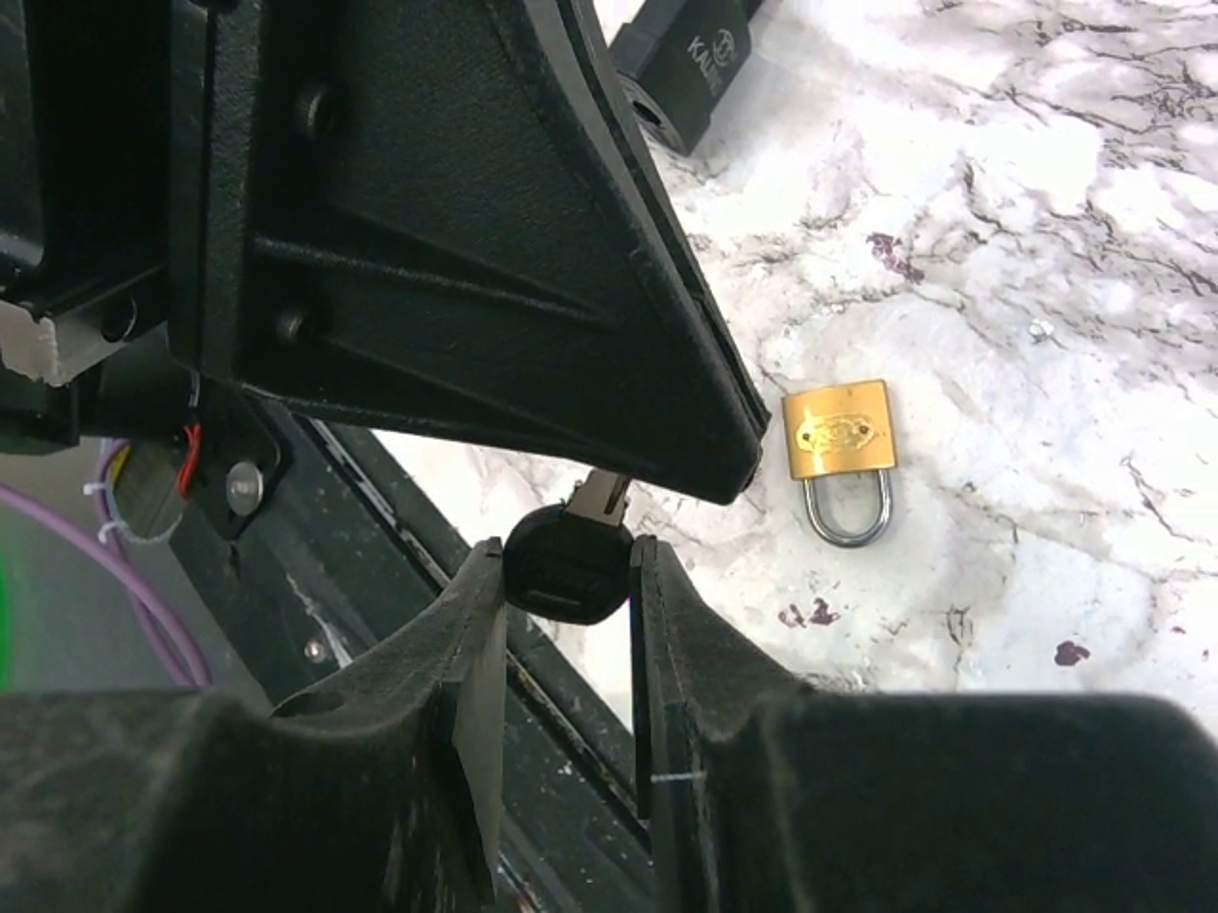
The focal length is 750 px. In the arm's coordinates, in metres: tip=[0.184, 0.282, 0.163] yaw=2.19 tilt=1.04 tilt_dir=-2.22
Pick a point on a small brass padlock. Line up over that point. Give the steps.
Small brass padlock: at (842, 440)
Going straight down, the gripper lands at: (585, 559)
Offset right in the picture ~ 0.025 m
Offset up in the picture ~ 0.036 m
Picture right, in the arm's axes = (cos(yaw), sin(yaw)) = (cos(2.19), sin(2.19)) = (-0.580, 0.814)
Picture up, in the arm's axes = (-sin(yaw), cos(yaw)) = (-0.814, -0.580)
Move = offset right * picture right + offset up * picture up = 0.025 * (-0.580, 0.814) + 0.036 * (-0.814, -0.580) = (-0.044, -0.001) m
Goal = tip + move = (0.184, 0.282) + (-0.044, -0.001) = (0.140, 0.281) m
Distance to move = sqrt((-0.044)**2 + (-0.001)**2) = 0.044 m
Lined up before the move (within 0.02 m)? 0.044 >= 0.02, so no
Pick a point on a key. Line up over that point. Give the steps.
Key: at (566, 565)
Going straight down, the gripper lands at: (585, 559)
Offset right in the picture ~ 0.002 m
Offset up in the picture ~ -0.001 m
Picture right, in the arm's axes = (cos(yaw), sin(yaw)) = (cos(2.19), sin(2.19)) = (-0.580, 0.814)
Picture up, in the arm's axes = (-sin(yaw), cos(yaw)) = (-0.814, -0.580)
Move = offset right * picture right + offset up * picture up = 0.002 * (-0.580, 0.814) + (-0.001) * (-0.814, -0.580) = (0.000, 0.002) m
Goal = tip + move = (0.184, 0.282) + (0.000, 0.002) = (0.184, 0.284) m
Distance to move = sqrt(0.000**2 + 0.002**2) = 0.002 m
Lined up before the move (within 0.02 m)? 0.002 < 0.02, so yes
